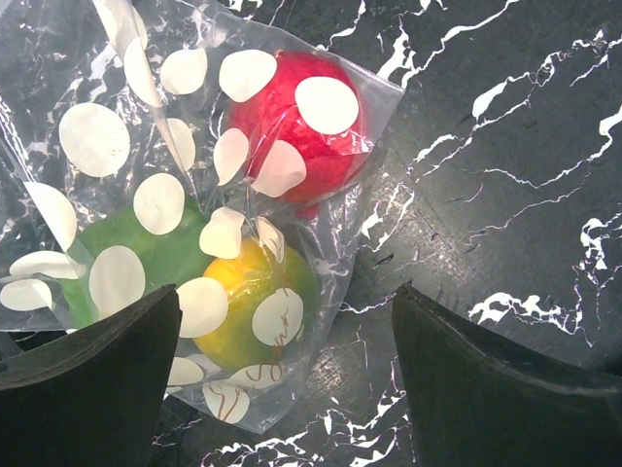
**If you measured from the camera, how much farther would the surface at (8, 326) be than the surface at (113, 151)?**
Depth difference is 36 millimetres.

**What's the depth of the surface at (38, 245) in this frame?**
Somewhere near 175 millimetres.

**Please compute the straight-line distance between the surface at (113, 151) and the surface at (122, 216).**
I get 28 millimetres.

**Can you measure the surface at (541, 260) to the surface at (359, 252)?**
Estimated: 110 millimetres.

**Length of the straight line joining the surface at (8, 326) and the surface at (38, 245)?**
Roughly 72 millimetres in a straight line.

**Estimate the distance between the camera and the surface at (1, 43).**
I'd say 156 millimetres.

